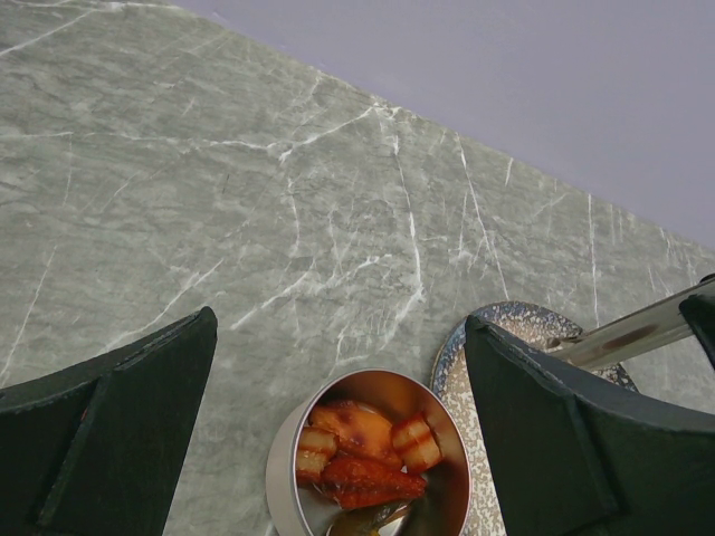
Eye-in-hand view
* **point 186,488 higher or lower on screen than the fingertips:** lower
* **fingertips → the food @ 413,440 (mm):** 169
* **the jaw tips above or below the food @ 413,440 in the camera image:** above
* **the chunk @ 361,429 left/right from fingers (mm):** 9 right
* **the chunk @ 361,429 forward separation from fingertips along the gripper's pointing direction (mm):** 23
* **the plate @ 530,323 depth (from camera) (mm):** 434
